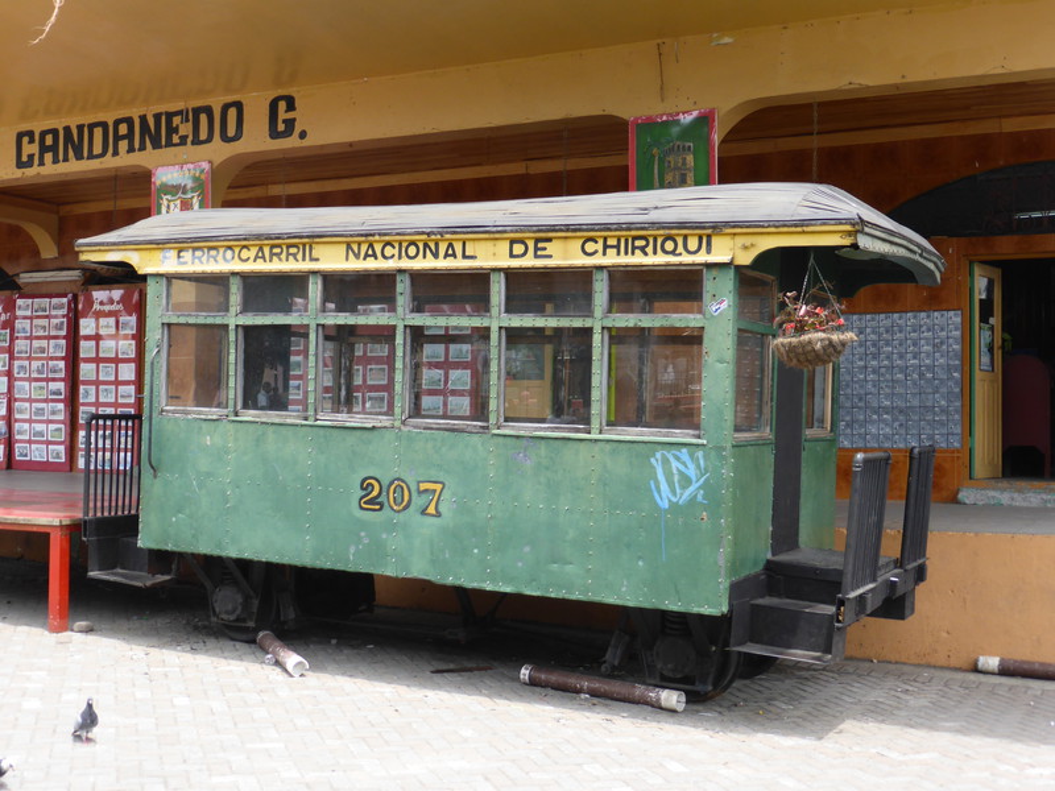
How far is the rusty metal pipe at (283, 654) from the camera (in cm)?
703.7
